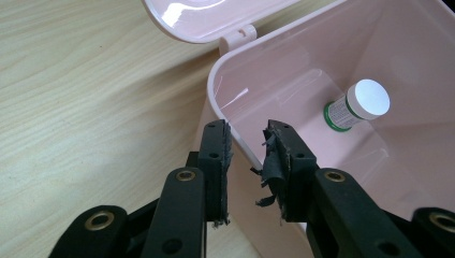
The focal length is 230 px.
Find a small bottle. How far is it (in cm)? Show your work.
Pixel: (364, 104)
Opposite edges: (349, 90), (362, 120)
Size in pixels = sqrt((362 - 349)^2 + (120 - 90)^2) = 33 px
Actual size: about 3.2 cm
Depth = focal length * actual size / size in pixels = 230 * 3.2 / 33 = 22.3 cm
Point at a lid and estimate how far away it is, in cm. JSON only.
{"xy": [196, 20], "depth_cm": 15.8}
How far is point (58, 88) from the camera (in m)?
0.218
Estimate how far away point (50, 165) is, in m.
0.195
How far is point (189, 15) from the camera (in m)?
0.160
